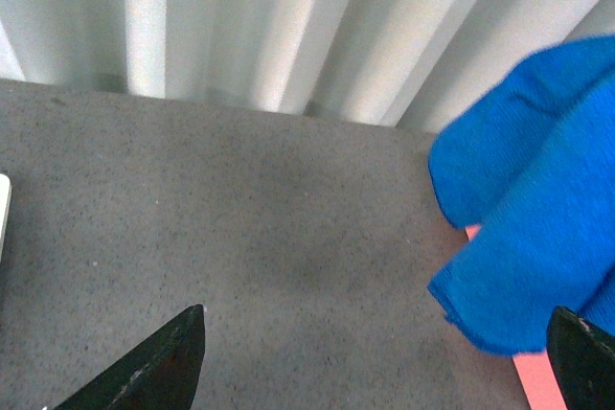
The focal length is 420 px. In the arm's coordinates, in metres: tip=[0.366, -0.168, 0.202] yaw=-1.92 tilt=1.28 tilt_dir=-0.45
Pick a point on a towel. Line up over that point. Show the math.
Towel: pixel (554, 241)
Spot straight below the gripper: below the picture
Gap right in the picture ≈ 0.112 m
Gap up in the picture ≈ 0.081 m
Picture right, in the arm's axes = (cos(yaw), sin(yaw)) = (cos(-1.92), sin(-1.92)) = (-0.342, -0.940)
Picture up, in the arm's axes = (-sin(yaw), cos(yaw)) = (0.940, -0.342)
Move = gap right × picture right + gap up × picture up = 0.112 × (-0.342, -0.940) + 0.081 × (0.940, -0.342) = (0.038, -0.133) m
Target = tip + move = (0.366, -0.168) + (0.038, -0.133) = (0.404, -0.301) m
Distance to move = √(0.038² + (-0.133)²) = 0.138 m
Already lined up (within 0.02 m)? 0.138 ≥ 0.02, so no
